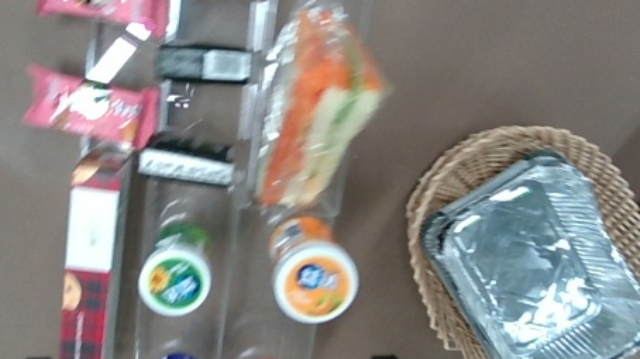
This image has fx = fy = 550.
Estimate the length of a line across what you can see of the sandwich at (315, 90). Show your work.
Real span ≈ 13.2 cm
Edge pixels: (255, 184), (354, 31)
Span in the image = √((354 - 255)² + (184 - 31)²) = 182 px
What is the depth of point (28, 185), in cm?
58.1
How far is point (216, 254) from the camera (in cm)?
58.9
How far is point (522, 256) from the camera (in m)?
0.556
